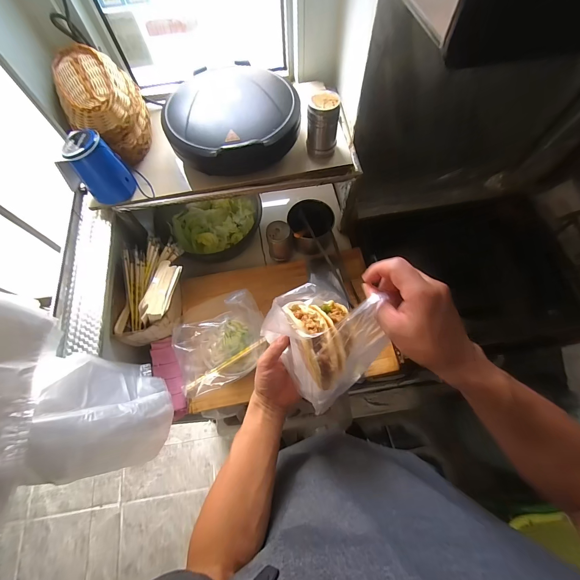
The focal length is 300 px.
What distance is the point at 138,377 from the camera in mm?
479

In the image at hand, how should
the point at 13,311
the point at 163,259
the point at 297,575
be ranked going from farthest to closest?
the point at 163,259 > the point at 13,311 > the point at 297,575

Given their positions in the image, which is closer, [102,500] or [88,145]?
[88,145]

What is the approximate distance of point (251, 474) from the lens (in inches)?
16.02

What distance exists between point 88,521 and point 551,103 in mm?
2243

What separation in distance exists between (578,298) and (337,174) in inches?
28.30

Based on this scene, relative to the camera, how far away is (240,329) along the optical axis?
0.673 meters

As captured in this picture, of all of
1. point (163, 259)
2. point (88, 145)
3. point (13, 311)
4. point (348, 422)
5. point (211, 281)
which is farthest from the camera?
point (348, 422)

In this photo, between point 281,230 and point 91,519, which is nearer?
point 281,230

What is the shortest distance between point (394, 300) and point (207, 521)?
1.184 ft

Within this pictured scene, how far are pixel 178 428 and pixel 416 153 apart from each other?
4.954 feet

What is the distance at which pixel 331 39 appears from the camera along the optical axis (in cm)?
72.7

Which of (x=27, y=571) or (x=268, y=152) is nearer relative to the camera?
(x=268, y=152)

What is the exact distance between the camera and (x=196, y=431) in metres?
1.415

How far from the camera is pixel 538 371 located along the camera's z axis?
0.863 meters

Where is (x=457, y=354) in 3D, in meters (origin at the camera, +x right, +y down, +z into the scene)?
(0.171, 0.066, 0.302)

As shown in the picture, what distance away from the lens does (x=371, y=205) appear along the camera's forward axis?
3.054 ft

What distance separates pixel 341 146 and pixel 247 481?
0.663 meters

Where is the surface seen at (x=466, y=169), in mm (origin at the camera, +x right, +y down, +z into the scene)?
(522, -357, 874)

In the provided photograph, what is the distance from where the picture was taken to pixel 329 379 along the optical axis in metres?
0.370

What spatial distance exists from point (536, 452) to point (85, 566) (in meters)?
1.775

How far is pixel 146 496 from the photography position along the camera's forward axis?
51.99 inches

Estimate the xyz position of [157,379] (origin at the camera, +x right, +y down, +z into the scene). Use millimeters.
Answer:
(-222, 150, 495)
